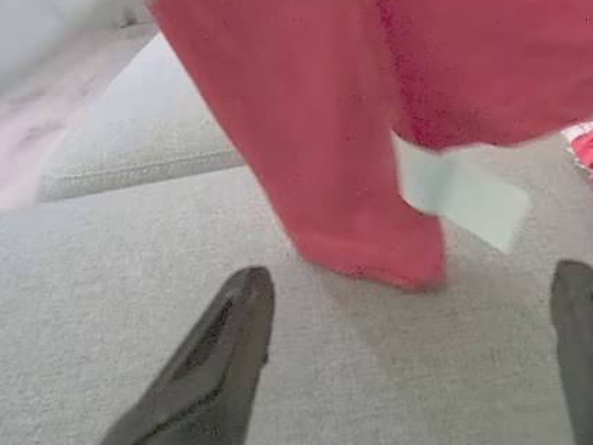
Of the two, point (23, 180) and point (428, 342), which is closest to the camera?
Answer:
Measured from the camera, the closer of point (23, 180) and point (428, 342) is point (428, 342).
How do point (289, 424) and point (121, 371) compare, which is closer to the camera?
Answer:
Of point (121, 371) and point (289, 424), the one nearer the lens is point (289, 424).
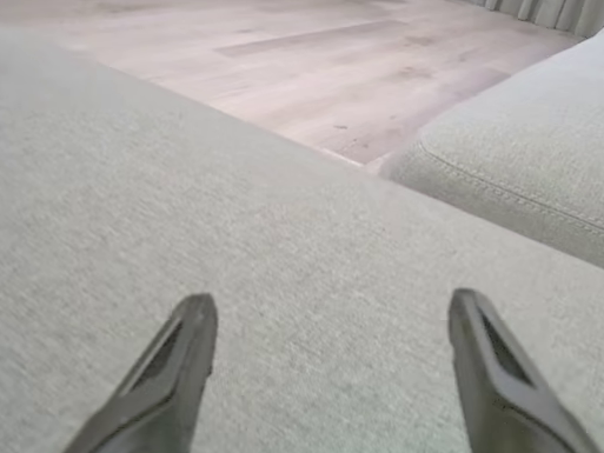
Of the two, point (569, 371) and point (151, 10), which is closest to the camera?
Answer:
Measured from the camera, the closer of point (569, 371) and point (151, 10) is point (569, 371).
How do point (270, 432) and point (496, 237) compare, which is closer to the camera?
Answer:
Of point (496, 237) and point (270, 432), the one nearer the lens is point (270, 432).
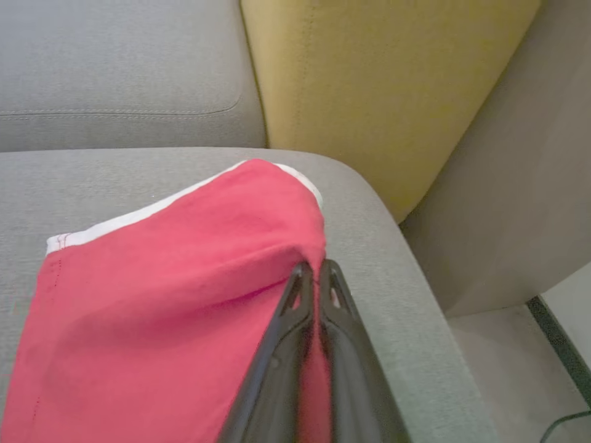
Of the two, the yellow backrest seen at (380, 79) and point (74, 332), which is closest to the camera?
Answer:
Measured from the camera, the closer of the yellow backrest seen at (380, 79) and point (74, 332) is point (74, 332).
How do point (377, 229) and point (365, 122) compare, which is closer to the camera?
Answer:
Of point (365, 122) and point (377, 229), the one nearer the lens is point (377, 229).
